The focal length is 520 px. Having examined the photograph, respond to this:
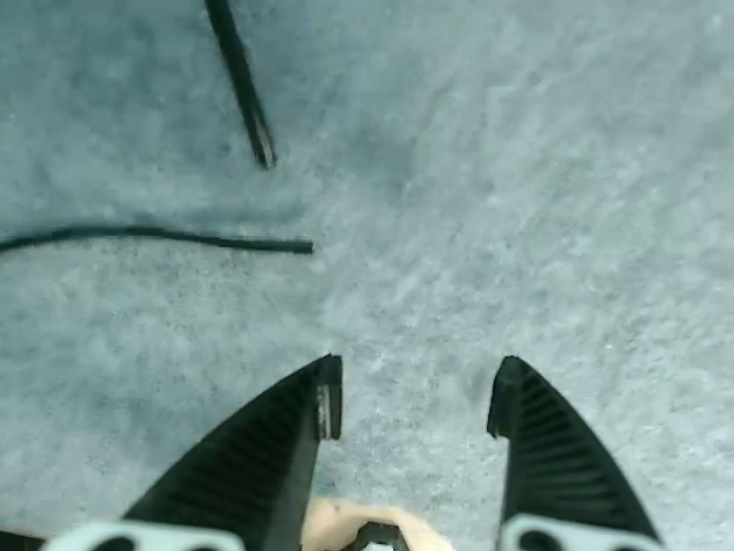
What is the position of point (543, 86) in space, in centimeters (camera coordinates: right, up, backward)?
(4.5, 4.9, -13.4)

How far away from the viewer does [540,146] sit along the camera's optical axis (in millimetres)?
141

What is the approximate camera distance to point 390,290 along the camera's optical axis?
165 mm

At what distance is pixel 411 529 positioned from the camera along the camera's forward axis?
21.7 cm

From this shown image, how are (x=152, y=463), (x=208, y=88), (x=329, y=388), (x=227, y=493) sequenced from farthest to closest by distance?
(x=152, y=463), (x=208, y=88), (x=329, y=388), (x=227, y=493)

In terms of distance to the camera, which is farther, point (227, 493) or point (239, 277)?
point (239, 277)

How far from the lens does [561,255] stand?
0.157m

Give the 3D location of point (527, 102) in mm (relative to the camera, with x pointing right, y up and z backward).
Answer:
(42, 45, -136)

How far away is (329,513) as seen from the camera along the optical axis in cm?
21.3

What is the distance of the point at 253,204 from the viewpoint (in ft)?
0.509

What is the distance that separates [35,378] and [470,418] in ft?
0.514

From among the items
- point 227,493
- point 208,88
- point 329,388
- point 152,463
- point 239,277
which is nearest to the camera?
point 227,493

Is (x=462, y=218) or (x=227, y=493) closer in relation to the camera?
(x=227, y=493)

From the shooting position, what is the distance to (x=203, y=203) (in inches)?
6.14

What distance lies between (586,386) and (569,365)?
0.011 m

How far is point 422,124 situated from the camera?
0.461ft

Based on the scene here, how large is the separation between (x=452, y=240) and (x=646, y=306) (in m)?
0.065

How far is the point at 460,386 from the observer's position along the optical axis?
181 mm

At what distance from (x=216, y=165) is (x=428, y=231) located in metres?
0.064

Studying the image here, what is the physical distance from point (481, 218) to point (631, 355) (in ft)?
0.234

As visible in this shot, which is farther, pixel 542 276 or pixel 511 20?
pixel 542 276

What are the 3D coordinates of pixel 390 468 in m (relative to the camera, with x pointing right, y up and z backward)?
(0.009, -0.073, -0.199)

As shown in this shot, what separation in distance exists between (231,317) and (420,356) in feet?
0.211
